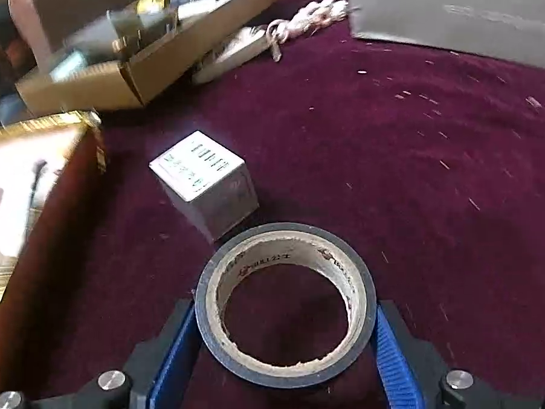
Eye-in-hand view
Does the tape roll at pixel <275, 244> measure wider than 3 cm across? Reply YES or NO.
YES

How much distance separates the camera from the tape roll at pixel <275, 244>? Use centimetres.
13.0

